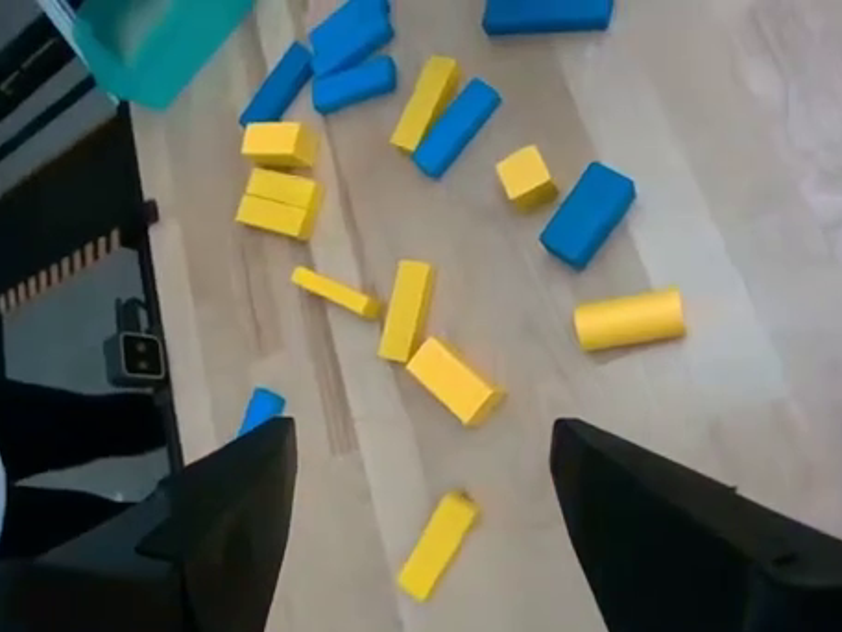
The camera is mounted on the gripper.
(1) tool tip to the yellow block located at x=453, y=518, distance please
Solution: 31.8 centimetres
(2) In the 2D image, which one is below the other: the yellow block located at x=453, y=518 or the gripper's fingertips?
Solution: the yellow block located at x=453, y=518
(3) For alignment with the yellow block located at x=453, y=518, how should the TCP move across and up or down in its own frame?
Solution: right 4.2 centimetres, down 20.3 centimetres
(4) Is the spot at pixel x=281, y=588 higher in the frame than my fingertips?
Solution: no
